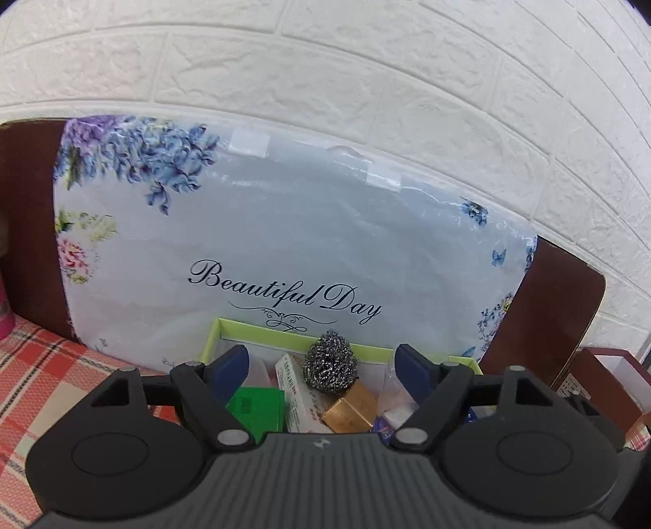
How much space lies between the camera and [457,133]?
0.751 ft

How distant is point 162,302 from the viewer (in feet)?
0.830

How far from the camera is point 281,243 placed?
0.237 metres

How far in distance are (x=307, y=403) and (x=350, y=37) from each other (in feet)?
0.962

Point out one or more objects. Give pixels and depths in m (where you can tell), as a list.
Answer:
- floral bag [285,243]: 0.237 m
- gold packet [349,407]: 0.215 m
- green carton [256,407]: 0.198 m
- steel wool ball [331,368]
- lime-green box [261,332]: 0.266 m
- brown box [601,379]

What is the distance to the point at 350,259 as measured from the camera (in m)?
0.248

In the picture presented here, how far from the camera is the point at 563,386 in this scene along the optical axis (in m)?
0.379

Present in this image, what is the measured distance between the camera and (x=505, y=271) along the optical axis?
26.6cm

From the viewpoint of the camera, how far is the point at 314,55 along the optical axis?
0.642 feet

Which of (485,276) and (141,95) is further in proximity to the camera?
(485,276)

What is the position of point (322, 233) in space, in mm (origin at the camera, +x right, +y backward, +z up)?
(1, -237, 33)

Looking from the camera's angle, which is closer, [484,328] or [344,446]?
[344,446]

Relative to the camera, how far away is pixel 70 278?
233 millimetres

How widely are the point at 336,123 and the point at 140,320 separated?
0.257 m

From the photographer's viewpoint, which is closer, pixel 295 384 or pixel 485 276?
pixel 295 384

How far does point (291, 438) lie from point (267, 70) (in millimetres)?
246

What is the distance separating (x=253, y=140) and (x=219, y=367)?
168mm

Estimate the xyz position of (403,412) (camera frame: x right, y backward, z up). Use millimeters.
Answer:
(73, -242, -122)
